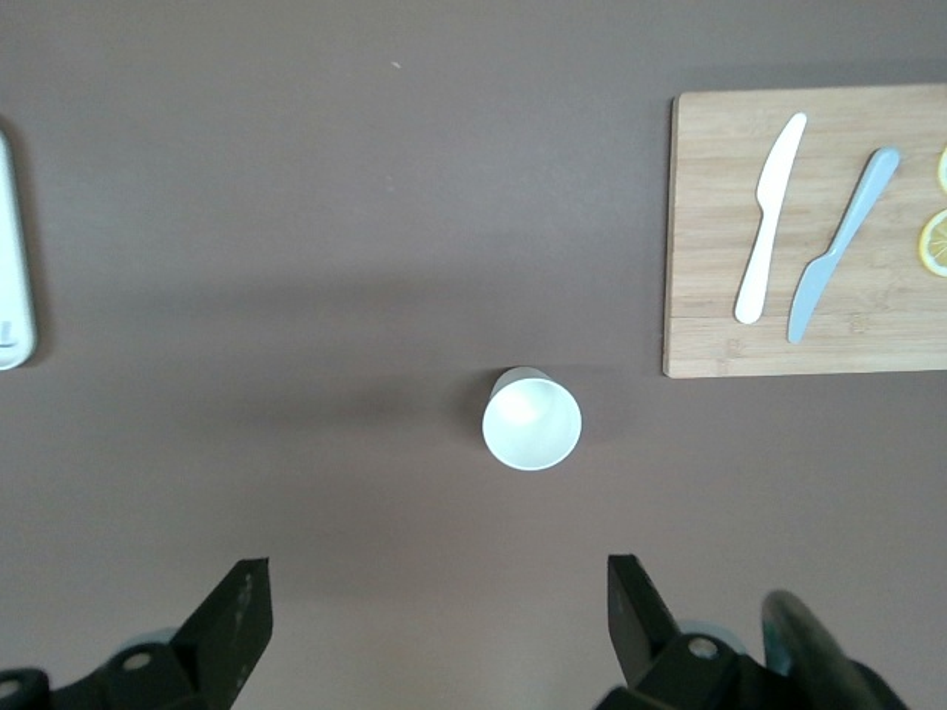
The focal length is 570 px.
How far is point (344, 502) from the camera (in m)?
0.55
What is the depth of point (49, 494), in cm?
54.1
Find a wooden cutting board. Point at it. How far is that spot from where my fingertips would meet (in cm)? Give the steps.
Where the fingertips would meet: pixel (439, 565), depth ~ 16.4 cm
Wooden cutting board: pixel (879, 318), depth ~ 50.0 cm
Ahead = object depth - fingertip depth = 50.0 - 16.4 = 33.6 cm
Right of the fingertips ~ 36.6 cm
Down from the fingertips ~ -9.4 cm
Distance = sqrt(ahead**2 + right**2 + down**2) = sqrt(33.6**2 + 36.6**2 + (-9.4)**2) = 50.6 cm
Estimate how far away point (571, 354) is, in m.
0.52
